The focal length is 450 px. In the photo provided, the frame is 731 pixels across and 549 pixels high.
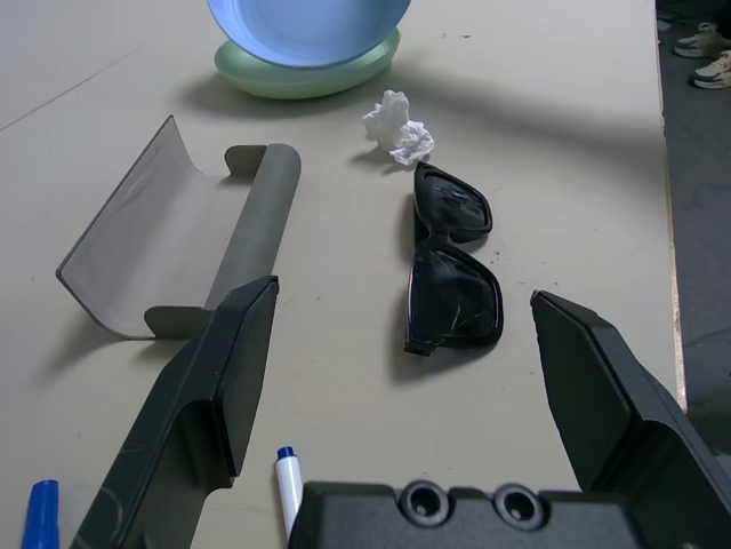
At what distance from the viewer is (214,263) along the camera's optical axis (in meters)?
0.289

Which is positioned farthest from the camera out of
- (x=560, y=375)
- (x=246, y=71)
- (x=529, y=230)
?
(x=246, y=71)

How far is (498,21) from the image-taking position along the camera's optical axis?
52.7 centimetres

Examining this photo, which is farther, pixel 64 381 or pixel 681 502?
pixel 64 381

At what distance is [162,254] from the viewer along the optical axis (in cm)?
29.5

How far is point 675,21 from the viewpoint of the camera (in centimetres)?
214.4

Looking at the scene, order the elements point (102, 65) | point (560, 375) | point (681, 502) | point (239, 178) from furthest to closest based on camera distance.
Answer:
1. point (102, 65)
2. point (239, 178)
3. point (560, 375)
4. point (681, 502)

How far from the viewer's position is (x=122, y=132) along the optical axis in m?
0.428

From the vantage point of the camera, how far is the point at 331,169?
1.162ft

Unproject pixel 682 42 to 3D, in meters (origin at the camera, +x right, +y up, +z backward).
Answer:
(1.425, 1.051, -1.981)

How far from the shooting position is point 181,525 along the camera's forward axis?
7.7 cm

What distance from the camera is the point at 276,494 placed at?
192mm

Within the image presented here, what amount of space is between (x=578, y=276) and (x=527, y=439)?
0.354ft

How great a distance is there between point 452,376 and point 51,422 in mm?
202

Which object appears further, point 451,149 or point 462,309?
point 451,149

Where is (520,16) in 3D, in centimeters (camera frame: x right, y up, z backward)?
(18.8, 31.3, -53.0)

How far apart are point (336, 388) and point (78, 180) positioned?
0.306m

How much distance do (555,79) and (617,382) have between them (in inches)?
16.43

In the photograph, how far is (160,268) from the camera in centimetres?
28.9

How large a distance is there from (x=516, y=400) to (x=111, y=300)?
225mm

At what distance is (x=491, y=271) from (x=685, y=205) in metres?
1.449

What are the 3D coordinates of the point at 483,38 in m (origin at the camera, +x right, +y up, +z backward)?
(0.135, 0.269, -0.499)
